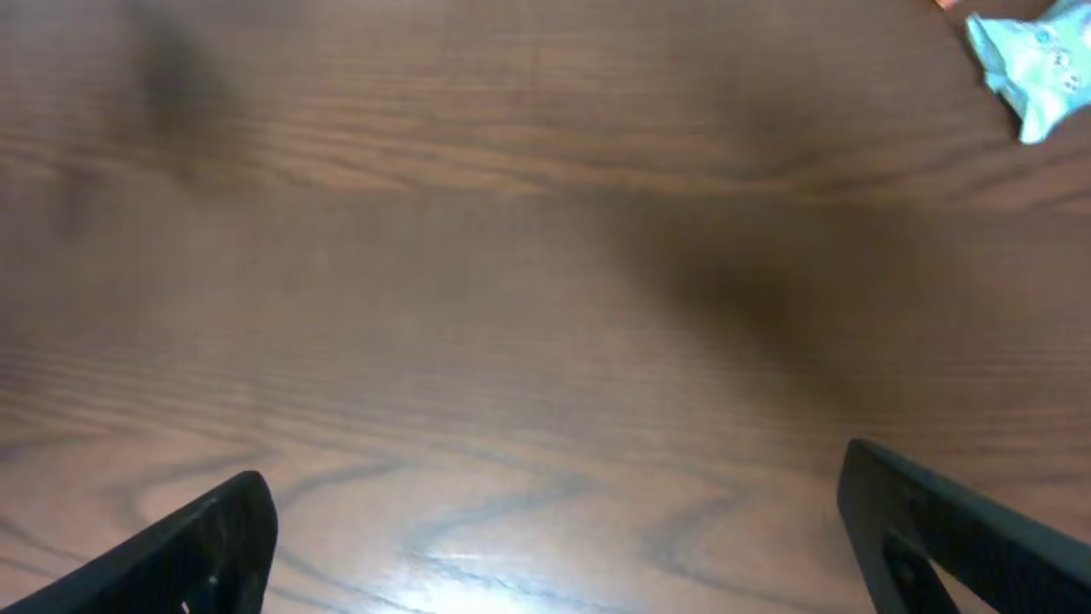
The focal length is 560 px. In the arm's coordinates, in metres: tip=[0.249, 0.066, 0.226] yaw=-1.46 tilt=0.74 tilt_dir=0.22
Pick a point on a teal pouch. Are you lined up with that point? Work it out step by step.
Teal pouch: at (1032, 52)
Going straight down, the gripper lands at: (582, 488)
Gap right in the image ≈ 0.268 m
Gap up in the image ≈ 0.243 m
Image right, in the arm's axes = (cos(yaw), sin(yaw)) = (cos(-1.46), sin(-1.46)) = (0.111, -0.994)
Image up, in the arm's axes = (-sin(yaw), cos(yaw)) = (0.994, 0.111)
Move = gap right × image right + gap up × image up = 0.268 × (0.111, -0.994) + 0.243 × (0.994, 0.111) = (0.271, -0.239) m
Target = tip + move = (0.249, 0.066) + (0.271, -0.239) = (0.520, -0.173) m
Length of the move = √(0.271² + (-0.239)²) = 0.361 m
Lined up (within 0.02 m)? 0.361 ≥ 0.02, so no
